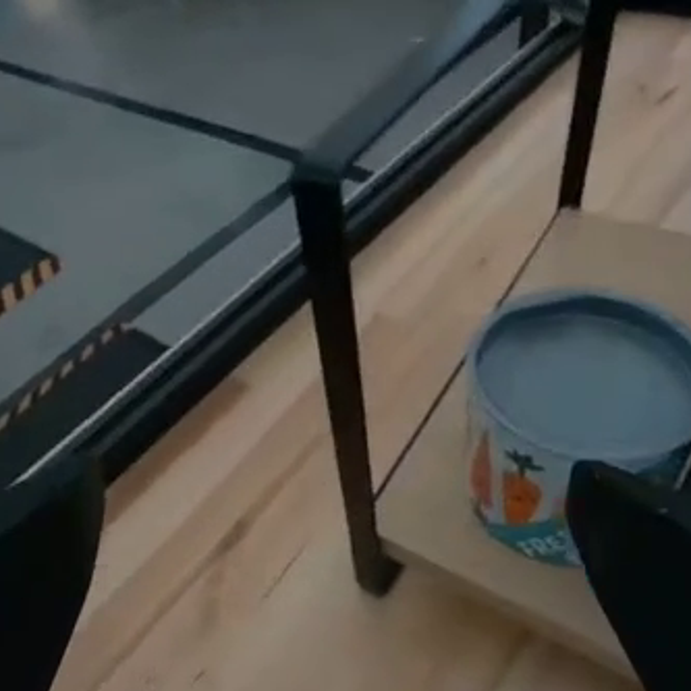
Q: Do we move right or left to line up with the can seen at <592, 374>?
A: right
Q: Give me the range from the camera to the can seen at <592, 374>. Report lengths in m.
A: 0.192
